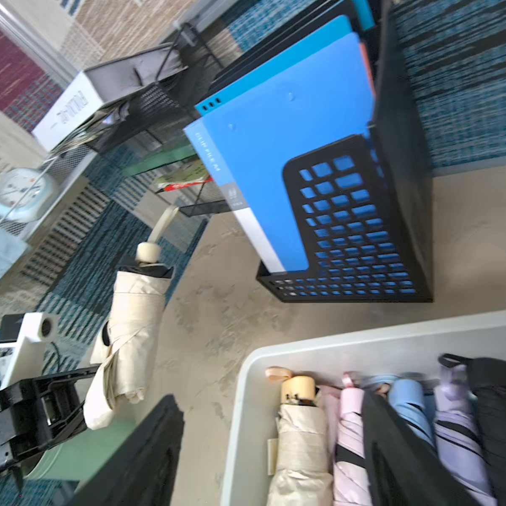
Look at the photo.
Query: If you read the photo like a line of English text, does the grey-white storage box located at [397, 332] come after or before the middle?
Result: after
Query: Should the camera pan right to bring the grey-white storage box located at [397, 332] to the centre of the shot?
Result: yes
